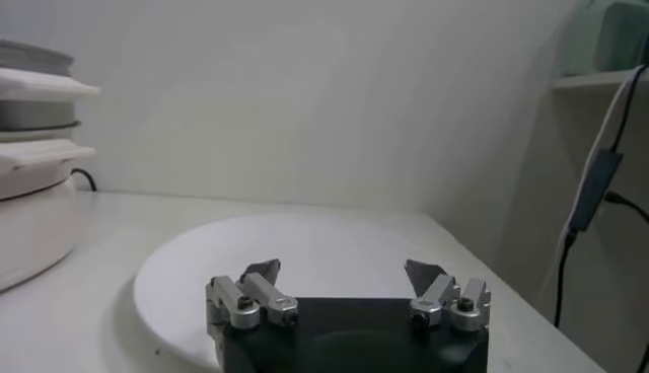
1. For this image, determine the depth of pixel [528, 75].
64.5 cm
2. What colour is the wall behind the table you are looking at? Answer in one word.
White
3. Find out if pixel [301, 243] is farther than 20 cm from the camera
Yes
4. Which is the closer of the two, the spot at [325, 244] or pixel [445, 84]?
The spot at [325, 244]
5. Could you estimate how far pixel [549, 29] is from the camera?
62.4 cm
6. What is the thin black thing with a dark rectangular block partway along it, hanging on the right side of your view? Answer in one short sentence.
It is a black cable with a dark box-shaped piece in line with it.
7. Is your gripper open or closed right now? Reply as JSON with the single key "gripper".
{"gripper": "open"}
